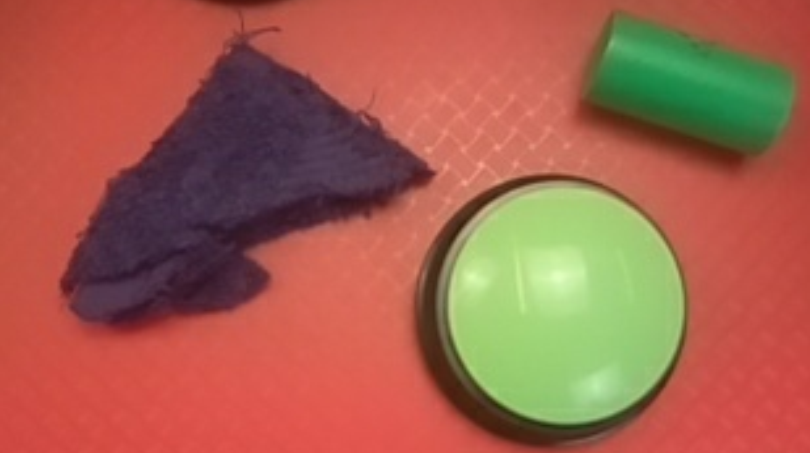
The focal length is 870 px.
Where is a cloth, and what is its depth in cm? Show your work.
Location: (231, 189)
Endpoints: (145, 323), (336, 103)
Size in the image = √((336 - 145)² + (323 - 103)²) = 291 px
Physical size ≈ 9.5 cm
Distance = focal length · physical size / size in the image = 870 · 9.5 / 291 = 28.4 cm
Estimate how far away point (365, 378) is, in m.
0.284
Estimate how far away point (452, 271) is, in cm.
25.6
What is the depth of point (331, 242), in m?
0.286
